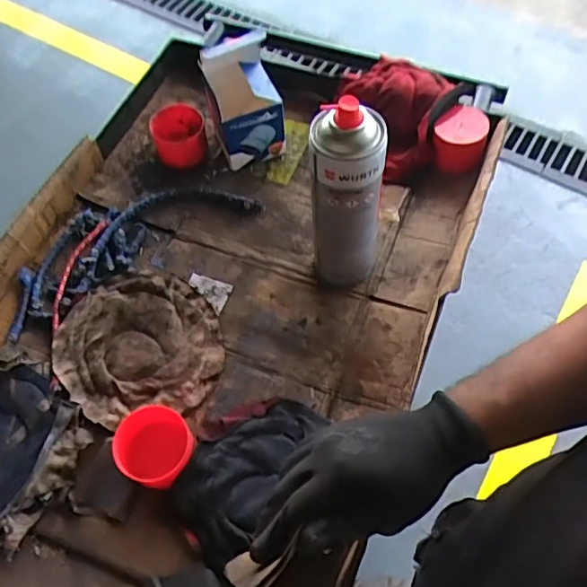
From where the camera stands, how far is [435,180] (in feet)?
2.251

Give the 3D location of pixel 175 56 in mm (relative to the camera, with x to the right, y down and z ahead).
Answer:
(-170, -343, 813)

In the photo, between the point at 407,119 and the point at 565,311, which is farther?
the point at 565,311

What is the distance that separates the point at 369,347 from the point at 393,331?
3.0 centimetres

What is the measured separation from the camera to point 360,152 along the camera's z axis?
46.3cm

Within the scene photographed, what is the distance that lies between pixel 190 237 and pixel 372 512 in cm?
40.6

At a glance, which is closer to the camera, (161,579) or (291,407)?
(161,579)

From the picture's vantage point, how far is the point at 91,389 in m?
0.584

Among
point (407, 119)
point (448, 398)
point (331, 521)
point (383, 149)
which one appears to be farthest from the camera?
point (407, 119)

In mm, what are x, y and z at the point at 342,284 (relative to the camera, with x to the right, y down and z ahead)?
(54, -10, 619)

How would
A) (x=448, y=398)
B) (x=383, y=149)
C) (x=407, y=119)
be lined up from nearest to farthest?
(x=448, y=398) < (x=383, y=149) < (x=407, y=119)

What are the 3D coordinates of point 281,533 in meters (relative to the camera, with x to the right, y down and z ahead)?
(-0.008, 0.168, 0.395)

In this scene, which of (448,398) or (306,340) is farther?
(306,340)

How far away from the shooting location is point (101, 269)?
0.650 m

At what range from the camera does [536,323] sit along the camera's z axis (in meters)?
1.516

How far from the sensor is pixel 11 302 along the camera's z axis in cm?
64.9

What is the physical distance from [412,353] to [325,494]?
0.220m

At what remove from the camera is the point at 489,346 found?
152.5 cm

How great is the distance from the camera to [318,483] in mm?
390

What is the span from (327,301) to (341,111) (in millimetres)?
223

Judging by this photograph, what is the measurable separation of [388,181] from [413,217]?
0.198 feet

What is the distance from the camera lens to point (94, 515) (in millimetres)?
523

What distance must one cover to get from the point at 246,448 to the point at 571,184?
1662 mm
